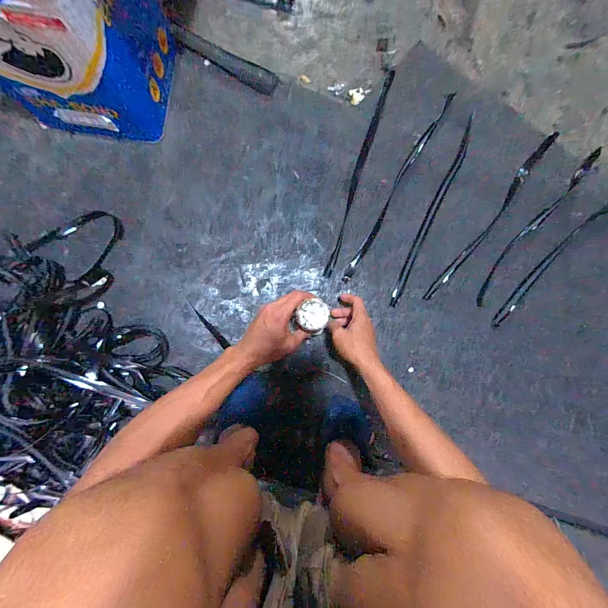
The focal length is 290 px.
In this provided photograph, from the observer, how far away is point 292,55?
0.621 meters

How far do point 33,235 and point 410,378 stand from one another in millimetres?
767

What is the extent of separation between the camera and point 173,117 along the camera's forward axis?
57.3 centimetres

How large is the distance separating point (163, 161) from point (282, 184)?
0.240 meters

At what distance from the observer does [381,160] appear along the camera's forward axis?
609 millimetres

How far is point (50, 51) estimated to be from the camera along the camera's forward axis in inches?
15.29

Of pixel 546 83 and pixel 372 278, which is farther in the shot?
pixel 546 83

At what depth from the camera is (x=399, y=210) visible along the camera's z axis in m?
0.606

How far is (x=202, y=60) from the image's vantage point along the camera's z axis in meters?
0.586

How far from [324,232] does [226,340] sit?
29.4 centimetres

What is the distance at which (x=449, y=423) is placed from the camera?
0.584 metres

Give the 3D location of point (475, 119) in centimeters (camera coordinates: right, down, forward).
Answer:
(38.2, -41.3, 64.4)

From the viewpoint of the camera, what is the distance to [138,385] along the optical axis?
1.678 feet

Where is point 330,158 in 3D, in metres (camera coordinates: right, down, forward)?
(0.055, -0.301, 0.598)

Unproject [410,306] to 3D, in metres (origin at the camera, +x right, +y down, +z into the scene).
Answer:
(0.219, 0.006, 0.595)

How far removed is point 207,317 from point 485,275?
0.573 meters

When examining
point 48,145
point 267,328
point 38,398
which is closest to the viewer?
point 267,328

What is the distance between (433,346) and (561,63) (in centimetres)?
73.6

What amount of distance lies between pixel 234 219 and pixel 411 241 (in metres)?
0.368

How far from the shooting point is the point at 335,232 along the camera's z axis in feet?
1.958

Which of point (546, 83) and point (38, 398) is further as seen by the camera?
point (546, 83)

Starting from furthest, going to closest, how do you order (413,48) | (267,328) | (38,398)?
(413,48), (38,398), (267,328)

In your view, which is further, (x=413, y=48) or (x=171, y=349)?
(x=413, y=48)
